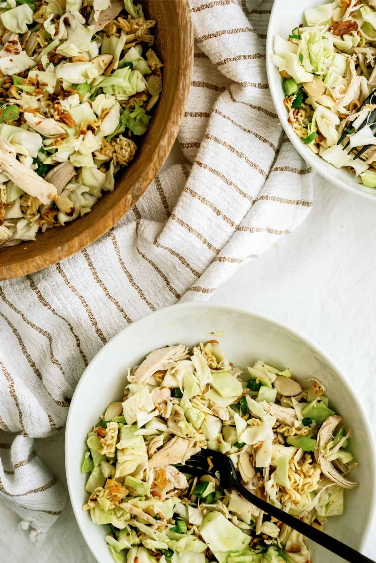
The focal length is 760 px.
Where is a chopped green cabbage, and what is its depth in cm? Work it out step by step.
Pixel: (221, 534)
Endpoints: (202, 522), (246, 546)
Size in the image = √((246 - 202)² + (546 - 522)²) = 50 px
Real size ≈ 3.2 cm
Depth = focal length × real size / size in the image = 760 × 3.2 / 50 = 48.6 cm
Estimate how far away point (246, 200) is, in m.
0.528
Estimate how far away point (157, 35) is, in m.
0.510
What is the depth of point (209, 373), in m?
0.511
